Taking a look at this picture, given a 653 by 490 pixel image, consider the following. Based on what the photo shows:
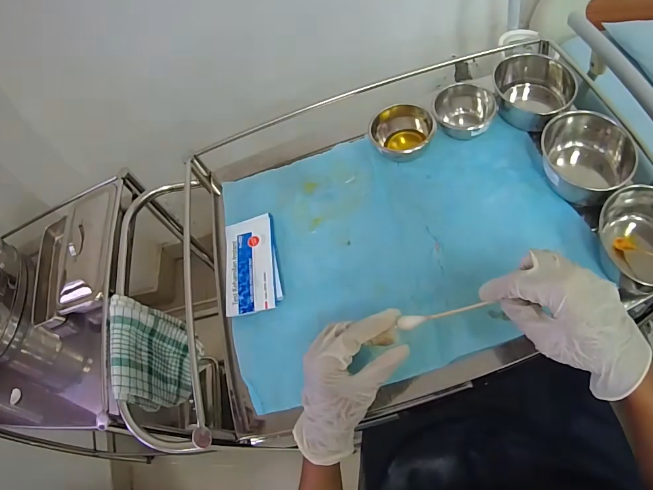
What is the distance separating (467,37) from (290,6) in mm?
473

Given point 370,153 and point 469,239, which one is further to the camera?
point 370,153

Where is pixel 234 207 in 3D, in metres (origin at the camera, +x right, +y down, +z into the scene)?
(-0.131, -0.051, 0.561)

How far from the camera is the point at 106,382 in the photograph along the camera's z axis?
45.3cm

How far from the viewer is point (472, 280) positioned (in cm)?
41.1

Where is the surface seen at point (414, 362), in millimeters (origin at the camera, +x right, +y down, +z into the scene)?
(87, 121, 397)

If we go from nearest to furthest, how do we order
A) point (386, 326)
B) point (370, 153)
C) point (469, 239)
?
point (386, 326), point (469, 239), point (370, 153)

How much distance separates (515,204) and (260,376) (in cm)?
35.3

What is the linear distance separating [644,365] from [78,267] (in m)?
0.710

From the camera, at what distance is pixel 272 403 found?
1.368 ft

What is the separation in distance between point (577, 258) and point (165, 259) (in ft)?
4.740

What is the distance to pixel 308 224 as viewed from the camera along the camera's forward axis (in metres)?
0.510

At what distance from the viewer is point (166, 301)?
1533 mm

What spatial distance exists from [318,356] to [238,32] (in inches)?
38.78

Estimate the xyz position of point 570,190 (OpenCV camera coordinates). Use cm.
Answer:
(27.7, -5.8, 40.0)

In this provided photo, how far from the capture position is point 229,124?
1.125 meters

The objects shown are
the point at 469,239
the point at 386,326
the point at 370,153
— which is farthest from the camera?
the point at 370,153

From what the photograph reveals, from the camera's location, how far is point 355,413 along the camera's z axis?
0.347 m

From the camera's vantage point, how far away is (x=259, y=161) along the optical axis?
2.013 ft

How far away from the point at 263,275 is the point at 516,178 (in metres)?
0.327

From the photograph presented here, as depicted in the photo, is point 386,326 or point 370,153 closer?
point 386,326

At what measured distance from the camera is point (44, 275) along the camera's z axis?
25.19 inches

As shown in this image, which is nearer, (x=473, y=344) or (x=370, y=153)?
(x=473, y=344)
